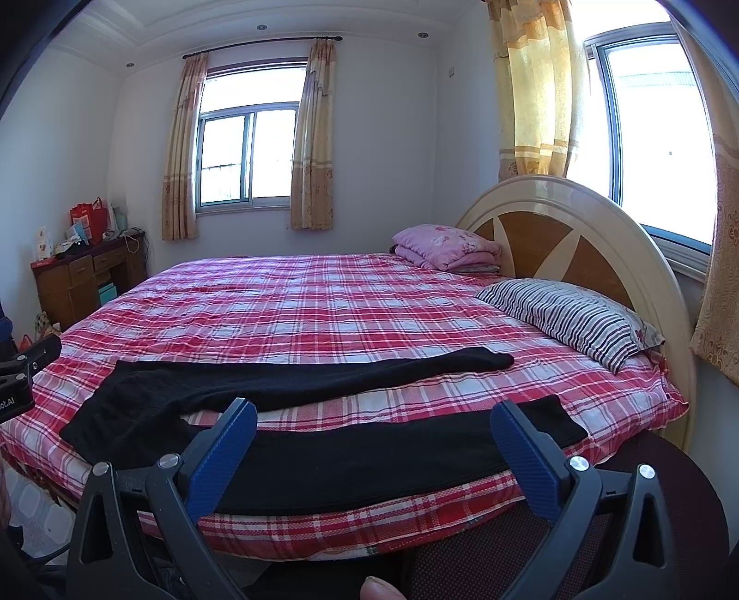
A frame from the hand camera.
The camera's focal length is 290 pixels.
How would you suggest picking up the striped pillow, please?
Gently pinch one corner and lift.
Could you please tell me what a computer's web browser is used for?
A web browser is used to open and view websites.
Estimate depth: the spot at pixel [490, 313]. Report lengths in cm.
86.6
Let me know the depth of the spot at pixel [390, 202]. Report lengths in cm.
242.8
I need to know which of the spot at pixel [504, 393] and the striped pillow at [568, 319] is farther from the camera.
striped pillow at [568, 319]
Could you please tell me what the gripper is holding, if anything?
The gripper doesn't appear to be holding anything, as its jaws are open and empty.
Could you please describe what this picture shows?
It shows a bright bedroom where black pants are laid out on a bed with a red and white plaid cover, with two gripper jaws in the foreground.
